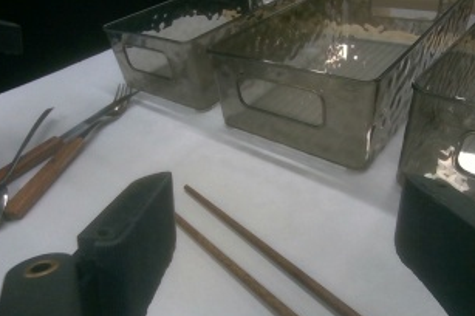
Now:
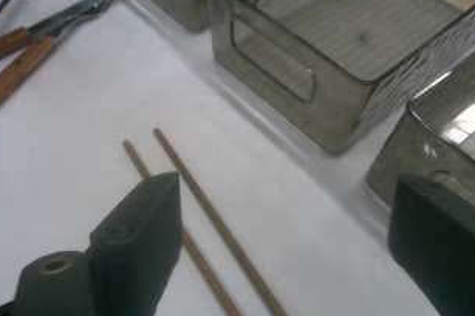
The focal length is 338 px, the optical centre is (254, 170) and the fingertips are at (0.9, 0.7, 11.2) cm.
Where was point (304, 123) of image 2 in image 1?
[322, 150]
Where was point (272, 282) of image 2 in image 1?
[338, 291]
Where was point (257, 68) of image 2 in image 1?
[268, 115]
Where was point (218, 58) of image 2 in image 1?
[230, 121]
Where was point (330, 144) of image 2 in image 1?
[353, 161]
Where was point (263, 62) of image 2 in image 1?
[272, 106]
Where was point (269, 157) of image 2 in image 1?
[299, 185]
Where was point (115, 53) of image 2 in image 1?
[137, 140]
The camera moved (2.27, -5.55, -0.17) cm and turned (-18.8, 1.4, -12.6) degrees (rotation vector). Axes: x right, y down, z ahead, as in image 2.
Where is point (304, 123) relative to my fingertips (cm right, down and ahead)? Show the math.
Same point in image 1: (322, 150)
Lens distortion: small
Without the rotation = (322, 150) rotated by (18.8, -1.4, 12.6) degrees = (334, 50)
Shift in y = 50 − 123 = -73 px
Pixels from centre = 50 − 170 = -120 px
Depth = (focal length × move down − pixels from centre × move ahead) ÷ shift = (338 × (-5.55) − (-120) × (-0.17)) ÷ (-73) = (-1875.9 − 20.4) ÷ (-73) = -1896.3 ÷ (-73) = 26.0 cm
Right of the camera = (x − centre x) × depth ÷ focal length = (304 − 254) × 26.0 ÷ 338 = 3.8 cm
Down from the camera = (y − centre y) × depth ÷ focal length = (123 − 170) × 26.0 ÷ 338 = -3.6 cm
Offset = (right, down, depth) − fingertips = (3.8, -3.6, 26.0) − (0.9, 0.7, 11.2) = (2.9, -4.3, 14.8) cm
Would the fingertips close on that exact spot? no
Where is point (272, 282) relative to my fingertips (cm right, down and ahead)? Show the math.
Same point in image 1: (338, 291)
Lens distortion: small
Without the rotation = (338, 291) rotated by (18.8, -1.4, 12.6) degrees = (309, 189)
Shift in y = 189 − 282 = -93 px
Pixels from centre = 189 − 170 = 19 px
Depth = (focal length × move down − pixels from centre × move ahead) ÷ shift = (338 × (-5.55) − 19 × (-0.17)) ÷ (-93) = (-1875.9 − (-3.23)) ÷ (-93) = -1872.67 ÷ (-93) = 20.1 cm
Right of the camera = (x − centre x) × depth ÷ focal length = (272 − 254) × 20.1 ÷ 338 = 1.1 cm
Down from the camera = (y − centre y) × depth ÷ focal length = (282 − 170) × 20.1 ÷ 338 = 6.7 cm
Offset = (right, down, depth) − fingertips = (1.1, 6.7, 20.1) − (0.9, 0.7, 11.2) = (0.2, 6.0, 8.9) cm
Would the fingertips close on that exact spot? no
